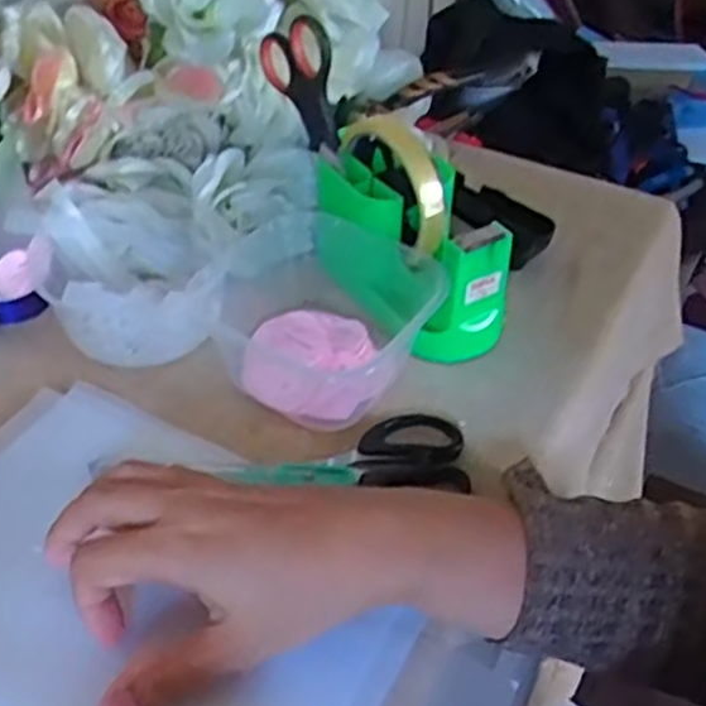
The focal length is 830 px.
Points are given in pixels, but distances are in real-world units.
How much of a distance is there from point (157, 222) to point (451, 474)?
9.80 inches

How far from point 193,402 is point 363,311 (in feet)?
0.412

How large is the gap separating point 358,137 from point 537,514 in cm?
25.7

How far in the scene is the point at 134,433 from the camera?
0.440 meters

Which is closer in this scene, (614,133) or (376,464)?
(376,464)

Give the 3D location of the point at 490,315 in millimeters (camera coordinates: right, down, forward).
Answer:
(81, -22, 487)

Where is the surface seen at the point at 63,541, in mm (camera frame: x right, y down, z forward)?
(-123, 80, 358)

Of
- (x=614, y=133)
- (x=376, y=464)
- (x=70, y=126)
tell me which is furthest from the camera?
(x=614, y=133)

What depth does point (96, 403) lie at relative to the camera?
45.4 cm

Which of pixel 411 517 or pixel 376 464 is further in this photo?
pixel 376 464

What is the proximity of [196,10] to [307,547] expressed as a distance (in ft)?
1.202

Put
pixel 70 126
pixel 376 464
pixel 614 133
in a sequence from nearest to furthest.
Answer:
pixel 376 464, pixel 70 126, pixel 614 133

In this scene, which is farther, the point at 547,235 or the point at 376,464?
the point at 547,235

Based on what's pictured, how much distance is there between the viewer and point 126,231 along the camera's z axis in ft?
1.704

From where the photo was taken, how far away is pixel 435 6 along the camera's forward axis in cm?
130.5

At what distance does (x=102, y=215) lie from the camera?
51.9cm

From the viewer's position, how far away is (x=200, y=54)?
506 mm

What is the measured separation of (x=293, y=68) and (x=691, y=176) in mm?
725

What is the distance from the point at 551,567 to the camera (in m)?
0.349

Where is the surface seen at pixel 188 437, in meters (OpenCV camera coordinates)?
(-0.087, 0.045, 0.442)

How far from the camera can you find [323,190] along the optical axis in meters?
0.525

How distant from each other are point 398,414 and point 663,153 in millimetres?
741

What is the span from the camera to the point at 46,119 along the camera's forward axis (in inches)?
20.55
